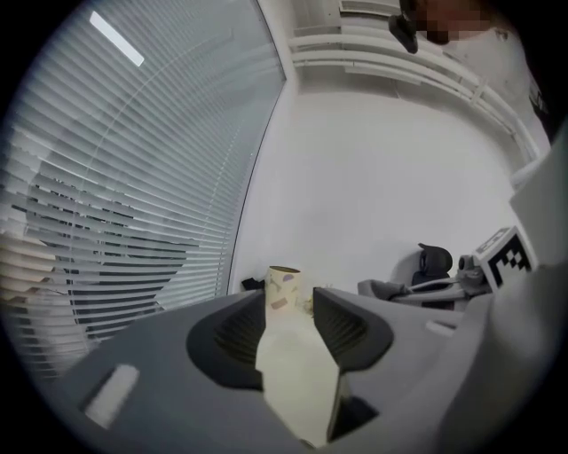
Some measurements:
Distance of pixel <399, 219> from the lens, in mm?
Approximately 637 mm.
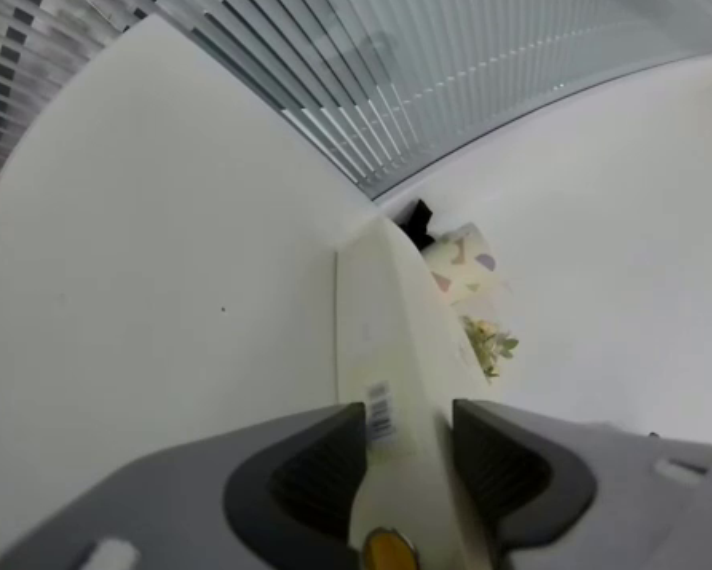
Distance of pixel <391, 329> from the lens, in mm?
Approximately 121 mm.
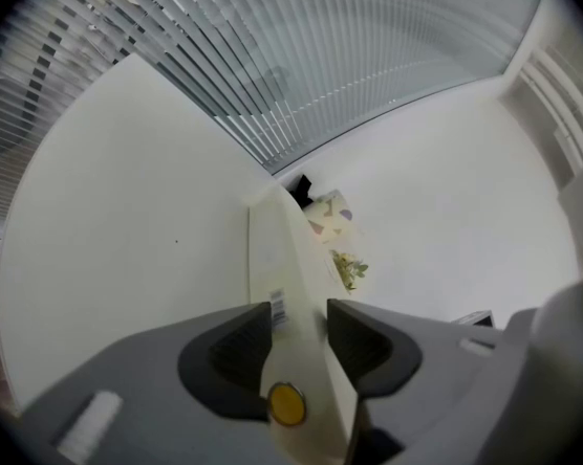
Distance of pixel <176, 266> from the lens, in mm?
Approximately 84 mm.
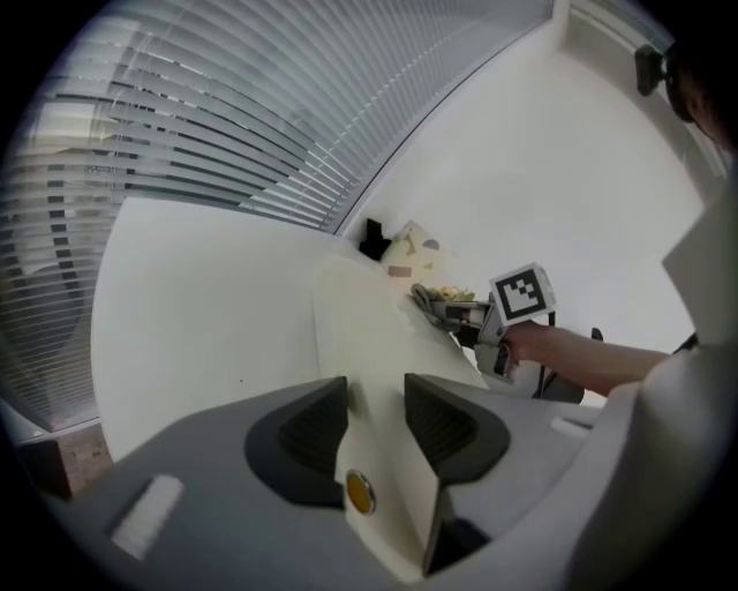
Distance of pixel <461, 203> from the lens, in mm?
Approximately 572 mm.
